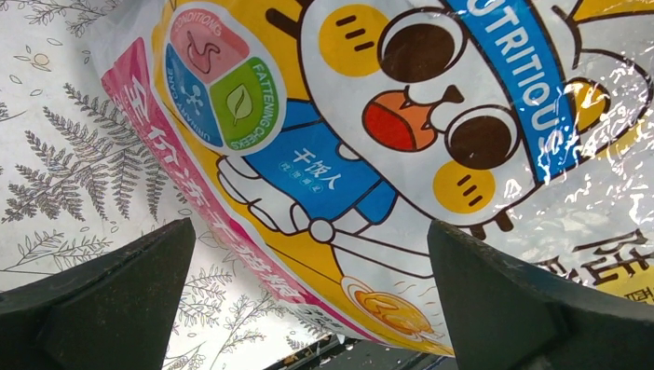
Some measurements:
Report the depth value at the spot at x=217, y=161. Approx. 17.7 cm
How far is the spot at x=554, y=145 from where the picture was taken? Approx. 13.8 cm
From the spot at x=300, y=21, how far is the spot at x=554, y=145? Approx. 9.5 cm
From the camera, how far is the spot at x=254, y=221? Approx. 19.2 cm
